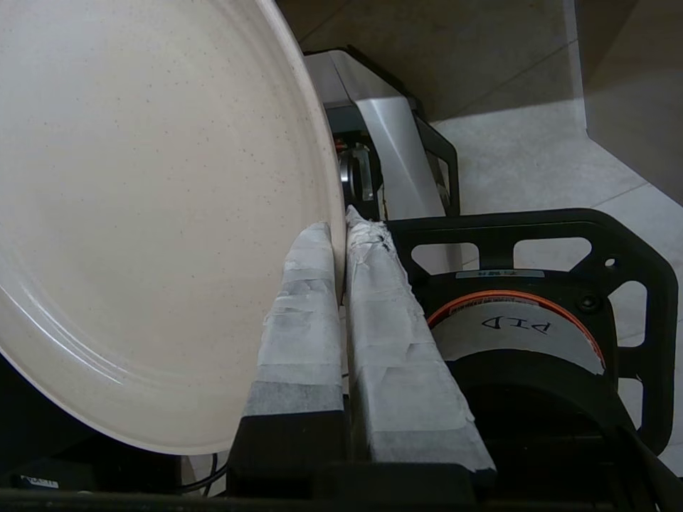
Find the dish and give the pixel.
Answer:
[114, 212]

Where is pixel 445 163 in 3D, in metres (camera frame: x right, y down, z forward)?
(0.196, -0.176, 0.894)

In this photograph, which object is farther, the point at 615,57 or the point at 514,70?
the point at 514,70

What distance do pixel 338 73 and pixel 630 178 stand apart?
0.664m

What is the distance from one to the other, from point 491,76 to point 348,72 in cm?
36.1

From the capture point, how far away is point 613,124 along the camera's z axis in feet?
2.521

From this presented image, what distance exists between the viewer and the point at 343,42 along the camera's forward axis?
3.448ft

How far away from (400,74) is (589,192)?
0.494 m

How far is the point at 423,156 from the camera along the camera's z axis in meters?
0.873

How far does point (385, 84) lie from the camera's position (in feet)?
2.749

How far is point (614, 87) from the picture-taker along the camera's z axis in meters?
0.733

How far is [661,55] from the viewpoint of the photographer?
1.767 ft

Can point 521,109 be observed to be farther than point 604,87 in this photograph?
Yes

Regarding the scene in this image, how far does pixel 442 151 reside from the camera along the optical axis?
0.873 meters

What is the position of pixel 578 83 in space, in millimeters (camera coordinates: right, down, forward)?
(480, -352, 968)

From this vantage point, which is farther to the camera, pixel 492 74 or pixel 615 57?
pixel 492 74

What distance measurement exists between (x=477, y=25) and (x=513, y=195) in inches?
14.95

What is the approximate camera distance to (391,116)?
0.843 metres
